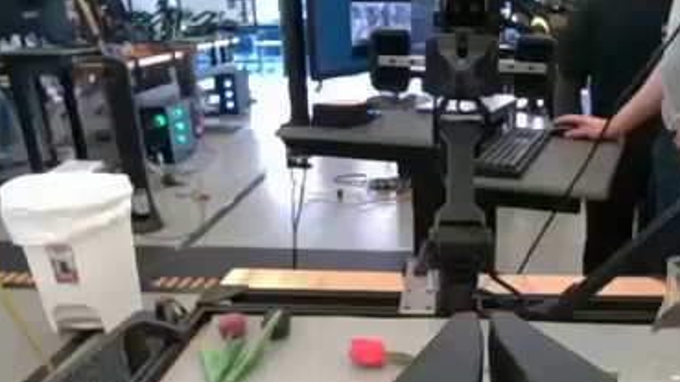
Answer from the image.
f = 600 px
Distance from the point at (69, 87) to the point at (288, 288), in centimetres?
388
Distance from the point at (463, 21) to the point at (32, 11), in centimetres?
403
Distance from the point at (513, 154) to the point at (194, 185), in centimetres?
335
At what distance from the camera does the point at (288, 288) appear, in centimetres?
93
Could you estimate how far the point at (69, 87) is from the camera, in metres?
4.33
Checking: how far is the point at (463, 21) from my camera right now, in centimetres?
62
